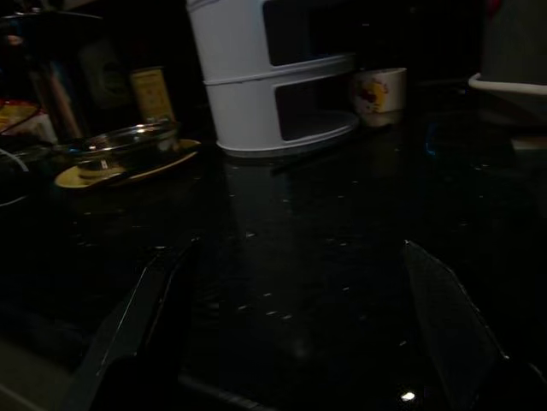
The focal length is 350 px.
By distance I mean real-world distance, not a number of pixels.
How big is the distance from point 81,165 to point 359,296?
0.447 meters

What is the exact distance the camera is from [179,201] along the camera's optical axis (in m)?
0.398

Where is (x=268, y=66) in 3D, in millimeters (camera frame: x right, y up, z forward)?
(-4, 174, 453)

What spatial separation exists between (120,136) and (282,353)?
1.785 feet

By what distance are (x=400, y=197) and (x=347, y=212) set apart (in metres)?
0.055

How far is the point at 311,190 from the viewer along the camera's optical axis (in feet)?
1.208

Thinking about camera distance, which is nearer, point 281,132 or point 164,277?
point 164,277

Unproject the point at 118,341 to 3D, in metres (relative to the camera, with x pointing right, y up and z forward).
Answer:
(-0.030, -0.027, 0.066)

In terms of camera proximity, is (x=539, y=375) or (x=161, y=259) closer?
(x=539, y=375)

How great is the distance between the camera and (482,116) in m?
0.499

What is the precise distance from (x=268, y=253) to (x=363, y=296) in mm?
85

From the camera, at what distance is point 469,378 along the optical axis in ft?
0.230

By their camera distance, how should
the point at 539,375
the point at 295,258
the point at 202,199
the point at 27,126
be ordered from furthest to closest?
the point at 27,126 → the point at 202,199 → the point at 295,258 → the point at 539,375

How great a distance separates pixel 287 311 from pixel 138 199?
292mm

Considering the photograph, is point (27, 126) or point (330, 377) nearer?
point (330, 377)

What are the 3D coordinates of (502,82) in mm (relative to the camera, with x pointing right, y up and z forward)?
(292, 147, 435)

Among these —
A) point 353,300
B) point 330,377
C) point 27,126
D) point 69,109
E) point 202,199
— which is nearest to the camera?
point 330,377

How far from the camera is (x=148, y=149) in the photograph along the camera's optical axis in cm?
49.3

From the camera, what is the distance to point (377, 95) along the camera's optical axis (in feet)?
1.785

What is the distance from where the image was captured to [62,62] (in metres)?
0.628

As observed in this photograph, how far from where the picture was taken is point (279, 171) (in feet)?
1.453

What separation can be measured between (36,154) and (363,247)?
2.128ft

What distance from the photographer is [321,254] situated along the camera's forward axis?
24.8 cm
